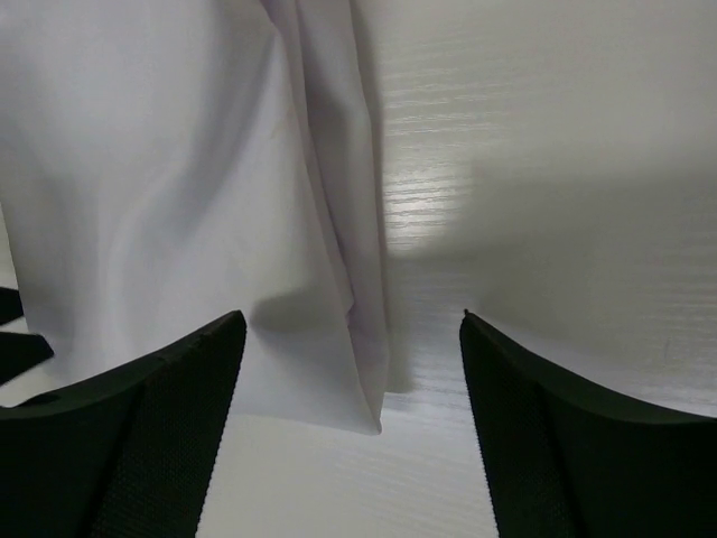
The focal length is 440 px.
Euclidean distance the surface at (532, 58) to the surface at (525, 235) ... 2.1 in
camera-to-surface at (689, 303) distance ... 4.9 in
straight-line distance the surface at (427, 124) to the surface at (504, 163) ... 1.1 in
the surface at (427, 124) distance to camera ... 5.8 in
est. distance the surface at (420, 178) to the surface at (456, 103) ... 1.1 in
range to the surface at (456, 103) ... 5.6 in
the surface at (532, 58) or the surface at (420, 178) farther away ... the surface at (420, 178)
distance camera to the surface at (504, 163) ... 5.5 in
